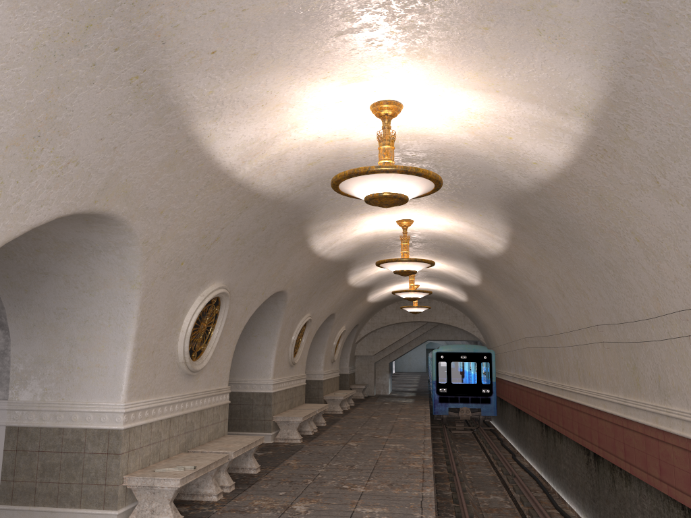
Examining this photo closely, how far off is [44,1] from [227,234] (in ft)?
13.6

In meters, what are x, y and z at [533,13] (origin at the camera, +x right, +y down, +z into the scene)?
(1.17, -1.52, 3.72)

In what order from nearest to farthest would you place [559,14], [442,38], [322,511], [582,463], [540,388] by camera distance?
1. [559,14]
2. [442,38]
3. [322,511]
4. [582,463]
5. [540,388]

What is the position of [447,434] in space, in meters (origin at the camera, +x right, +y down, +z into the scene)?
(3.60, 6.16, 21.06)

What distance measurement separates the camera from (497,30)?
4016 mm

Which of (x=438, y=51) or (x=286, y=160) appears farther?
(x=286, y=160)

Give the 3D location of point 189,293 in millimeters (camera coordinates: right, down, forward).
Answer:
(-1847, 413, 7107)

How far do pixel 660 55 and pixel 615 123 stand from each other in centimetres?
97

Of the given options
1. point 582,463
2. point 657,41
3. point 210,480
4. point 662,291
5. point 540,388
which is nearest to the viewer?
point 657,41

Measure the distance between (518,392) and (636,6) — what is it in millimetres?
14725

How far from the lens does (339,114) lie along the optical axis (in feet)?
18.4

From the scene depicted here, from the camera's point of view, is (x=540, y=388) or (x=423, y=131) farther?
(x=540, y=388)

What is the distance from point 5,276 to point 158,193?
2093 millimetres

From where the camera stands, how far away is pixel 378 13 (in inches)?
158

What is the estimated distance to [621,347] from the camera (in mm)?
7537

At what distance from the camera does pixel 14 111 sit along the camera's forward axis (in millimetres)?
3432

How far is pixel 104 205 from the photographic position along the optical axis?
4.72 meters

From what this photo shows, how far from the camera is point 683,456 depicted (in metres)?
5.98

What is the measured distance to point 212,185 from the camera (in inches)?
230

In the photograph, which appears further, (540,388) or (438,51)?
(540,388)

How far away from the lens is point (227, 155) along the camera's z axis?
5536 millimetres

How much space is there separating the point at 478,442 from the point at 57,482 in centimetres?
1605

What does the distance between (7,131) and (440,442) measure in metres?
17.8
